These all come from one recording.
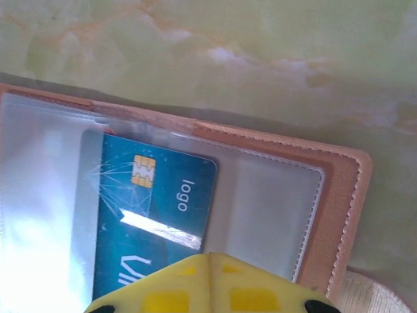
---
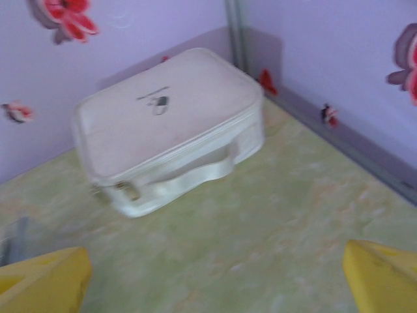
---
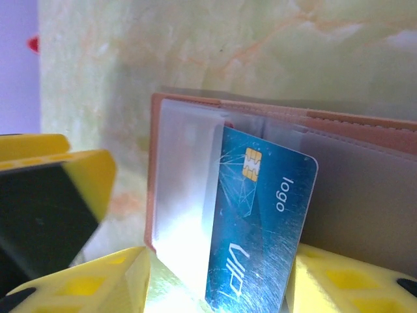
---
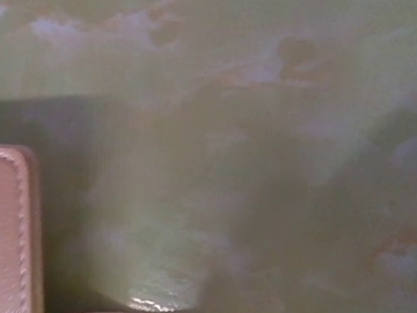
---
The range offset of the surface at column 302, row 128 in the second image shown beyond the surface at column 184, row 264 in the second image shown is 10.5 cm.
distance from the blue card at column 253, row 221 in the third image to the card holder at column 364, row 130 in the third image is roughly 4.9 cm
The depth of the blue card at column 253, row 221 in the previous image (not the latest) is 9.6 cm.
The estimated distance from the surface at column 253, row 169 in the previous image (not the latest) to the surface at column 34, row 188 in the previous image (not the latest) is 8.8 cm.
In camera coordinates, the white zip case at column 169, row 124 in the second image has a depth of 33.4 cm.
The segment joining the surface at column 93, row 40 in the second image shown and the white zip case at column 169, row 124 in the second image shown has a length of 23.5 cm.
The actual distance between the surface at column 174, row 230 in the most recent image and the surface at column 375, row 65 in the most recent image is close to 5.2 cm.
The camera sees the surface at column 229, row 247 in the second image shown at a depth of 30.3 cm.
